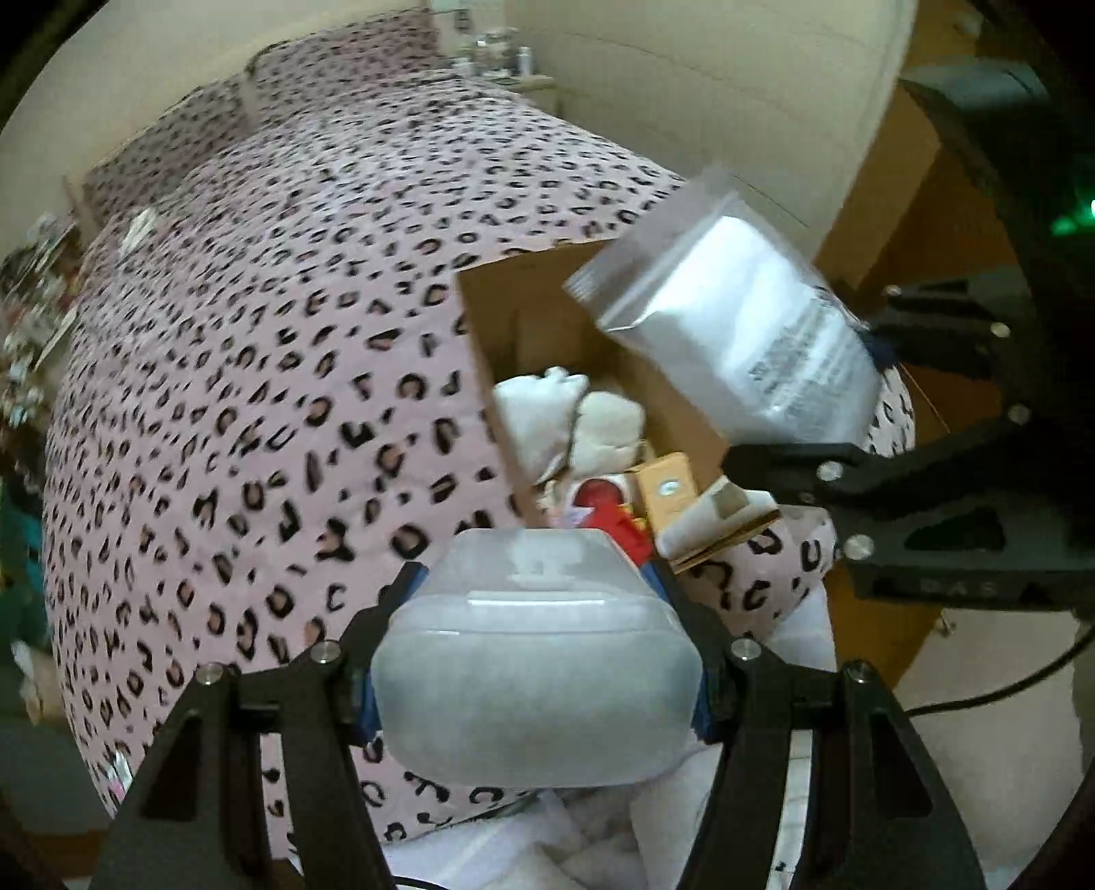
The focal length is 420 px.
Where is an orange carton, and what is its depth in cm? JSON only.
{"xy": [667, 489], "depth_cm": 32.8}
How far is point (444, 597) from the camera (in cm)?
7.8
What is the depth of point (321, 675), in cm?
6.8
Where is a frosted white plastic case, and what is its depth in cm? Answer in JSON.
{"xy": [537, 657], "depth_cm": 7.1}
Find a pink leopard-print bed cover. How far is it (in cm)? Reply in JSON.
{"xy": [274, 342], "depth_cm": 46.9}
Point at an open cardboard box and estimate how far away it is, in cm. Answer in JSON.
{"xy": [520, 322], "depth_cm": 33.6}
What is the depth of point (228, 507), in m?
0.379
